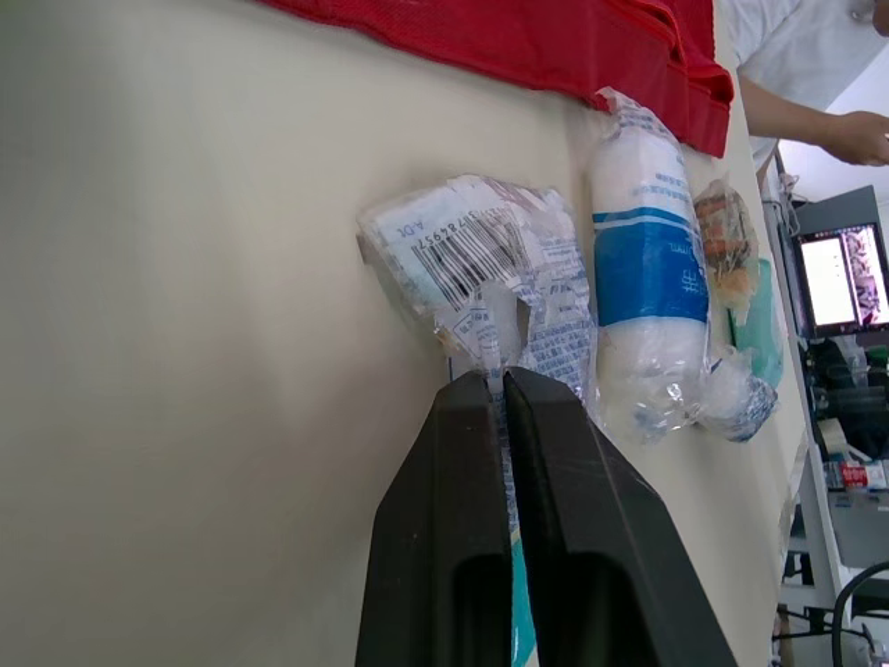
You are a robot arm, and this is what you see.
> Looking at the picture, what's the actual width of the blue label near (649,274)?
Looks like 3.7 centimetres.
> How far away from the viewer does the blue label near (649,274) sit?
About 17.8 centimetres from the camera.
